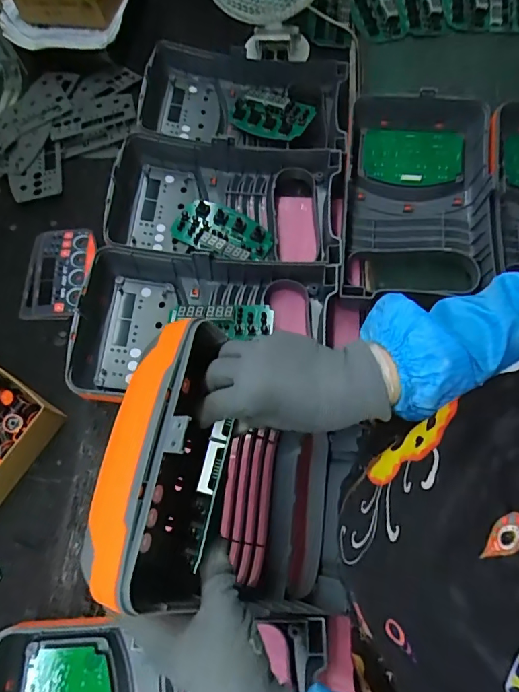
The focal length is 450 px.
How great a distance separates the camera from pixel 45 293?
667 mm

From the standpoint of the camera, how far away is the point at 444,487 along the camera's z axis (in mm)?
261

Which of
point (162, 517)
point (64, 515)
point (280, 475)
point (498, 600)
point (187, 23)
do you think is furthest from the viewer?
point (187, 23)

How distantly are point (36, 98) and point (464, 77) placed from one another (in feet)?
2.479

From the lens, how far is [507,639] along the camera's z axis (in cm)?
19.8

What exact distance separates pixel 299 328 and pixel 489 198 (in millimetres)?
320

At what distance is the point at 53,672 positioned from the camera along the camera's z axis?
472mm

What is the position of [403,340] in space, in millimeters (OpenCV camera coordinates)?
(111, -5, 351)

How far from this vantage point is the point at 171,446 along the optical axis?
294 mm

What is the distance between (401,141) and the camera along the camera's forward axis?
2.249ft

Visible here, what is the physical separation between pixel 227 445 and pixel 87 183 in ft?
1.893

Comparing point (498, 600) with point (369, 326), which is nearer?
point (498, 600)

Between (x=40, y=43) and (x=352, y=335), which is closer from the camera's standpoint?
(x=352, y=335)

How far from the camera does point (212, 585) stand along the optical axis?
333 mm

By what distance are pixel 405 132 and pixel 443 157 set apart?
0.069 meters

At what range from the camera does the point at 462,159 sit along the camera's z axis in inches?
27.25

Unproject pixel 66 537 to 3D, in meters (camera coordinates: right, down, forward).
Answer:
(-0.239, 0.236, 0.568)

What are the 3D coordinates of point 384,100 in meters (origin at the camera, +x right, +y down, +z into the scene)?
(0.182, -0.356, 0.650)

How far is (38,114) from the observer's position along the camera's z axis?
29.87 inches

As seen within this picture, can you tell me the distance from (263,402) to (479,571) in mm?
160

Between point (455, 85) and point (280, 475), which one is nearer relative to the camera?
point (280, 475)

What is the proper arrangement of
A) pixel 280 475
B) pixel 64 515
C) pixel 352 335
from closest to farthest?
pixel 280 475 → pixel 64 515 → pixel 352 335

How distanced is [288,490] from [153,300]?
1.029 feet
